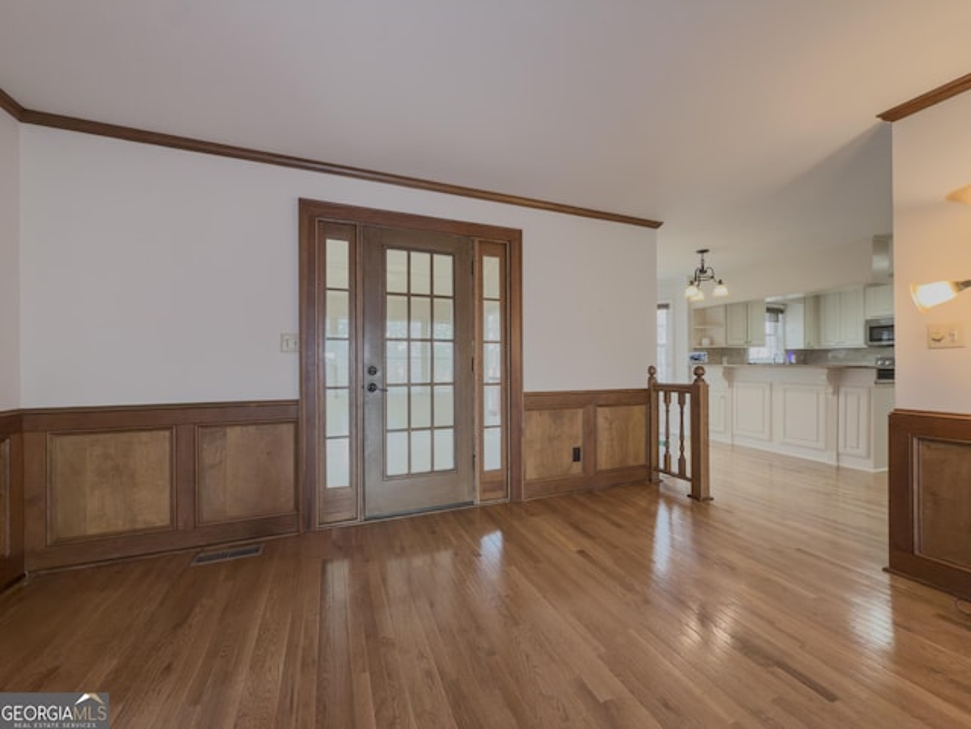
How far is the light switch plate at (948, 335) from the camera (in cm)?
211.0
